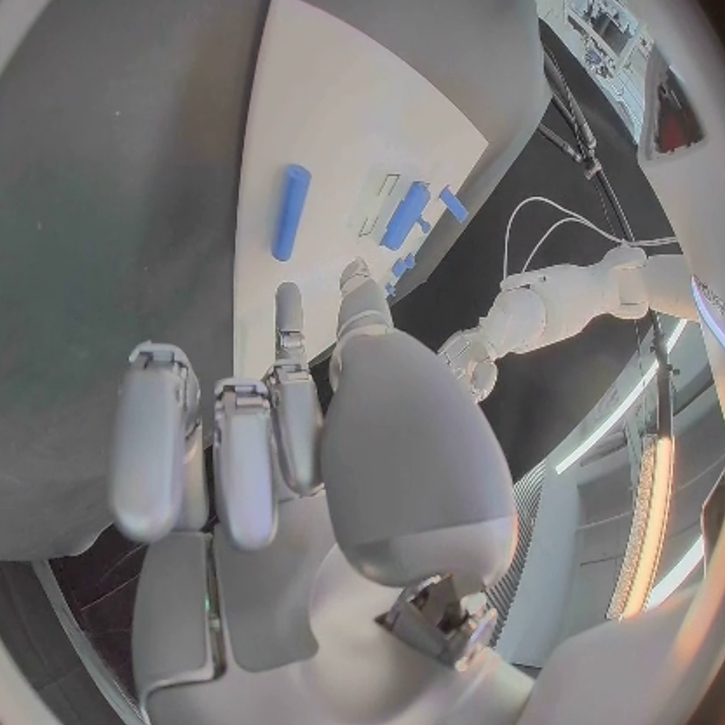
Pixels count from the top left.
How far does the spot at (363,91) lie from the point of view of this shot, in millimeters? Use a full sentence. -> In this image, the depth of the spot at (363,91) is roughly 99 mm.
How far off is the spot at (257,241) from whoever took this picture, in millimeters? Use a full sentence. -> From the lens, the spot at (257,241) is about 130 mm away.
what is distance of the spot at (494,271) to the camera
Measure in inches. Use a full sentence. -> Relative to the camera, the spot at (494,271) sits at a depth of 28.0 in.
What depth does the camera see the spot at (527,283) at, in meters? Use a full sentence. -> Relative to the camera, the spot at (527,283) sits at a depth of 0.370 m.
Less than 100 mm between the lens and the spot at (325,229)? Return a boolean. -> false
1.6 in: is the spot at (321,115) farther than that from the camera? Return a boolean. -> true
